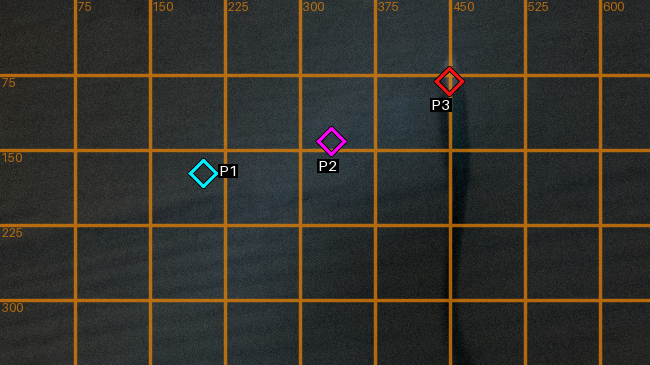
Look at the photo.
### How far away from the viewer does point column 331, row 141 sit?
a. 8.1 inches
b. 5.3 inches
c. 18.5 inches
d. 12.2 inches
d

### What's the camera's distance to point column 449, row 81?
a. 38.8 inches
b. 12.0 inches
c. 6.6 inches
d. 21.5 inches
b

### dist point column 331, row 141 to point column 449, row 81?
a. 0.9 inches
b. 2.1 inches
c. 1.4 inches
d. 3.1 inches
b

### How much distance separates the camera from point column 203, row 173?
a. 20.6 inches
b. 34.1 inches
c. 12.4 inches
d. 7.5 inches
c

